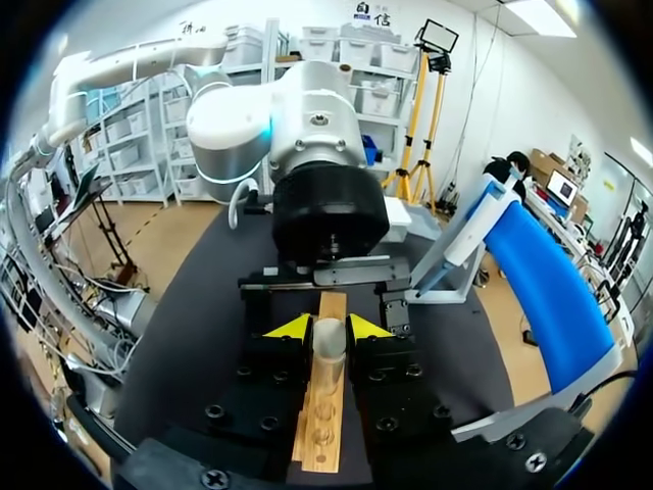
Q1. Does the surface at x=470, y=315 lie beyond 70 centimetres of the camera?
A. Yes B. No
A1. B.

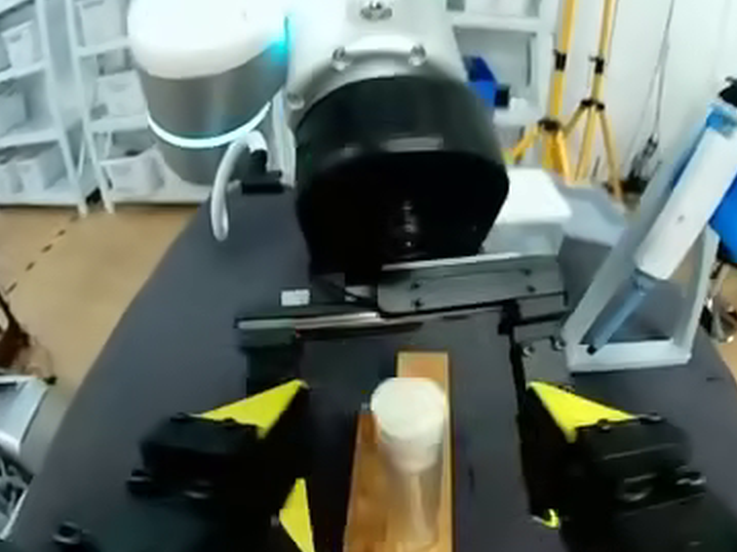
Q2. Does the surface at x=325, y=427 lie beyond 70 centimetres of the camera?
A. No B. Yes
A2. A.

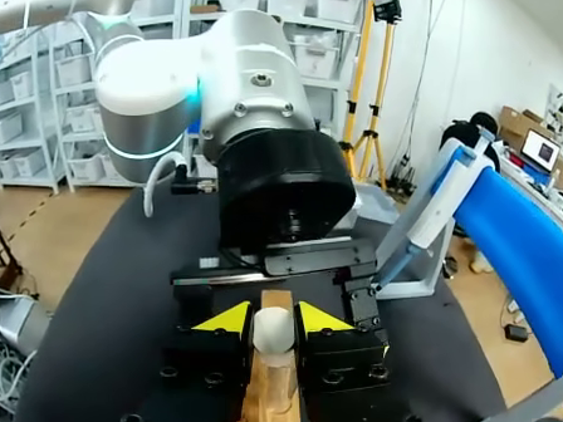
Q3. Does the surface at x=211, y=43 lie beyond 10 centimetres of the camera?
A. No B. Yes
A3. B.

